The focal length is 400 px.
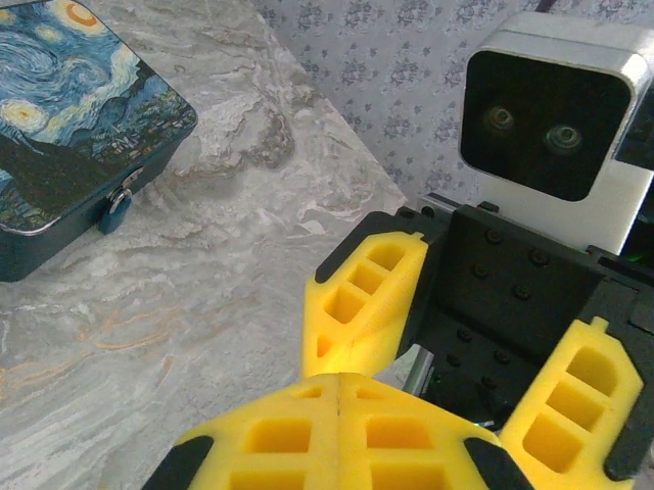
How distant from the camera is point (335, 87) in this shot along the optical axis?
69.5 centimetres

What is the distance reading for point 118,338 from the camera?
0.285 meters

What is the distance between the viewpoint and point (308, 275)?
0.436 metres

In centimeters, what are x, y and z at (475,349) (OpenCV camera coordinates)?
(5.7, 4.1, 15.8)

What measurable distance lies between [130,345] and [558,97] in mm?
297

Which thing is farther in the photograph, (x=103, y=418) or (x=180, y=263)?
(x=180, y=263)

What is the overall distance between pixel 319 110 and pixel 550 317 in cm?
52.8

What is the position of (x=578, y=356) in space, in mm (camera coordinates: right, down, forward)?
(65, 29, 105)

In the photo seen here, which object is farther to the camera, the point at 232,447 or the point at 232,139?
the point at 232,139

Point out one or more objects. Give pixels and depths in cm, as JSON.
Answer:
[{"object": "padlock", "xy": [118, 209], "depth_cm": 29.9}]

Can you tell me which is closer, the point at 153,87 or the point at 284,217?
the point at 153,87

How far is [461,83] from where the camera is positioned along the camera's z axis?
605 millimetres

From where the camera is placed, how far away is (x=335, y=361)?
11.4cm

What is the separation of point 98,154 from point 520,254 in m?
0.254

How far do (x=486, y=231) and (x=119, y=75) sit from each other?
29.1 centimetres

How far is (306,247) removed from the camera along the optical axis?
0.452m

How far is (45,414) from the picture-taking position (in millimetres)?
240

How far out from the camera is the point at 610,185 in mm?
120
